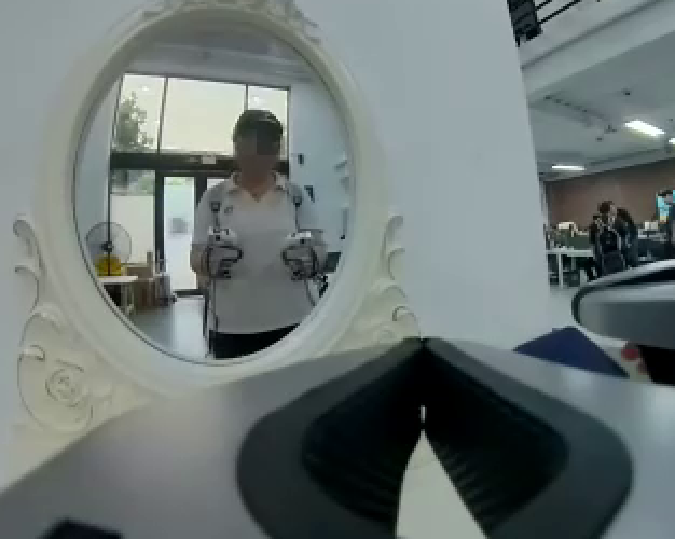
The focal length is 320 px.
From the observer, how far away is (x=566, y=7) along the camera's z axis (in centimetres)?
162.5

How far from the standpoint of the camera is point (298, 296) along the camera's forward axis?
1.808 feet

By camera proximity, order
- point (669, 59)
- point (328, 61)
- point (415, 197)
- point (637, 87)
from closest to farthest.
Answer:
1. point (328, 61)
2. point (415, 197)
3. point (669, 59)
4. point (637, 87)

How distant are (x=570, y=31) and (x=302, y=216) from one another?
8.636 ft

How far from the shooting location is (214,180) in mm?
512

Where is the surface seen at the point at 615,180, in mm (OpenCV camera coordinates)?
(4223, -1159, 3711)

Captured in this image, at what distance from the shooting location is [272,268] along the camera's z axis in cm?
54.5

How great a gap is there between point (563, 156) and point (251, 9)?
4.85 metres

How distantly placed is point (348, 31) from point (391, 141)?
0.23 m

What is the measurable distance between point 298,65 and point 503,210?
1.830ft

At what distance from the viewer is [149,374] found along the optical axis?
0.46m

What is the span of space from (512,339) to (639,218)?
4814mm

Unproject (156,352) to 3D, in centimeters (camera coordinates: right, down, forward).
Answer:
(-26.0, 12.6, 47.4)

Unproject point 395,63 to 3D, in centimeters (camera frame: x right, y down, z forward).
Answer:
(10.2, -40.2, 54.8)

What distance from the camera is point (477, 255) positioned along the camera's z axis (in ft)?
2.19

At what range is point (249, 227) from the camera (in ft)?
1.76

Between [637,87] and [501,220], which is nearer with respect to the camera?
[501,220]

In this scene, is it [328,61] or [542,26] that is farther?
[542,26]

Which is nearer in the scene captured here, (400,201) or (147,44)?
(147,44)

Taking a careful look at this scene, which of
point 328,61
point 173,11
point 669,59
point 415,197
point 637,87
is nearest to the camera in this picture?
point 173,11

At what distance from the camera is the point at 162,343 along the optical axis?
19.11 inches

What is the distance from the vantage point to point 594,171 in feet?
12.94

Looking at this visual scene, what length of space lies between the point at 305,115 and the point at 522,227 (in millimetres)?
597
